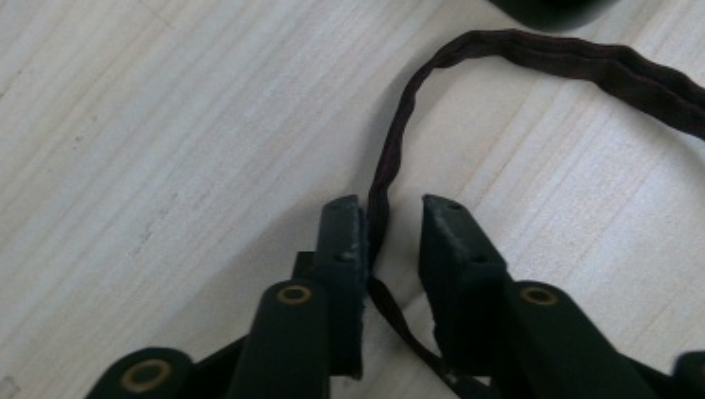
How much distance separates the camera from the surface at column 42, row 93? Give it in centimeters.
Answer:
11.5 centimeters
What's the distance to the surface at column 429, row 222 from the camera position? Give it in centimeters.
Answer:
8.7 centimeters
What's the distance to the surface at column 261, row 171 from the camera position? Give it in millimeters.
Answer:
113 millimeters
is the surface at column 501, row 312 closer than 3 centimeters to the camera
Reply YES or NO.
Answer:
NO
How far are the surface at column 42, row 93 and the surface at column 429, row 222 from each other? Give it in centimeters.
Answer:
11.3 centimeters
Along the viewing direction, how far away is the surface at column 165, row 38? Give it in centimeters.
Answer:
11.5 centimeters
